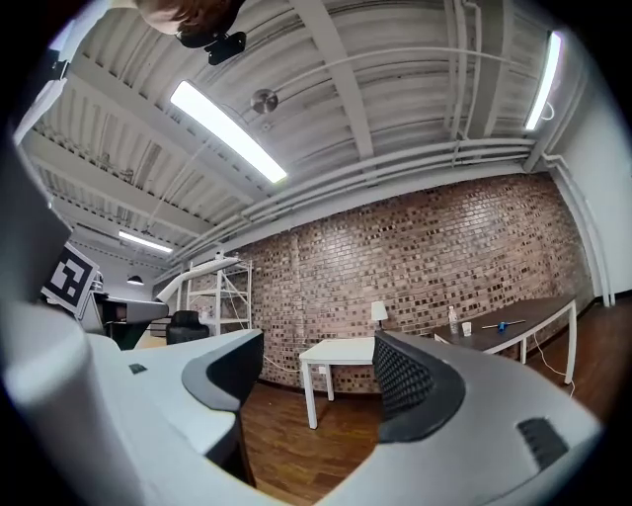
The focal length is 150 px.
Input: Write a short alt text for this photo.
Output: A fisheye view of a room with a patterned brick wall, a few tables and bright ceiling lights.
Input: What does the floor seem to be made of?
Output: The floor looks like it is made of wood.
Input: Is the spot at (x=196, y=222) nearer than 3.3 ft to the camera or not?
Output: no
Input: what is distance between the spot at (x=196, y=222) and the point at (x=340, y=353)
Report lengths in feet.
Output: 10.7
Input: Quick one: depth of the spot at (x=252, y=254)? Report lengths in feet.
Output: 8.4
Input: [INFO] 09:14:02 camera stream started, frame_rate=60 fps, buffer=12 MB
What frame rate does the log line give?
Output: 60 fps
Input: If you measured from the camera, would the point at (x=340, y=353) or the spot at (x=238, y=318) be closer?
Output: point at (x=340, y=353)
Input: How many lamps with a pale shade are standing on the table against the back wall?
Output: There is one lamp standing there.
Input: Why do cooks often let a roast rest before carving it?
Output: Resting helps the meat hold on to its juices when it is cut.
